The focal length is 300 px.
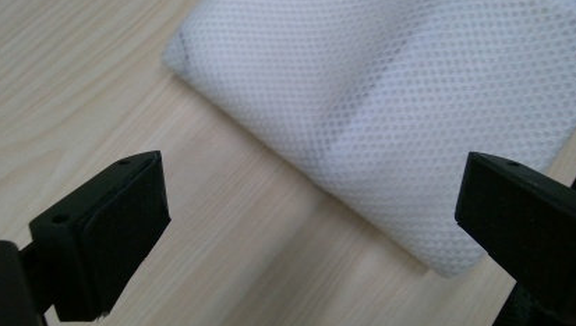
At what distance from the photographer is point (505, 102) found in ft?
0.532

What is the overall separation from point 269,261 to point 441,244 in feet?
0.289

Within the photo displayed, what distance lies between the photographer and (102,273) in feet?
0.206

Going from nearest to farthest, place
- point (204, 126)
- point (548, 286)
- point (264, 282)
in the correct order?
point (548, 286) → point (264, 282) → point (204, 126)

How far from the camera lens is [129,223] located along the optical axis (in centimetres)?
7.2

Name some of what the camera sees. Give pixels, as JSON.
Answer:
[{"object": "folded mesh cloth", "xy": [385, 113]}]

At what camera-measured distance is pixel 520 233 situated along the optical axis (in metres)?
0.071

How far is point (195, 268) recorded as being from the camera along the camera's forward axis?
15.9 centimetres

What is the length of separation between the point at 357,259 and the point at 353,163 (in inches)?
2.00

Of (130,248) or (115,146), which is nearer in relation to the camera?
(130,248)

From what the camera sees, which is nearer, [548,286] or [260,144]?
[548,286]

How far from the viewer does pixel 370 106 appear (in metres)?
0.163

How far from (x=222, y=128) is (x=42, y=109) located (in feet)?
0.352

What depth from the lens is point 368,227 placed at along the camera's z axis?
165mm

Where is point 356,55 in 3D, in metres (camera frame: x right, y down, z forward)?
(0.040, -0.063, 0.176)

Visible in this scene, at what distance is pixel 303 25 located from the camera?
182 mm

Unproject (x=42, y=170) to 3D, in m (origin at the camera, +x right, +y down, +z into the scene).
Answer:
(-0.138, 0.004, 0.170)

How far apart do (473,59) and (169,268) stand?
0.201 meters
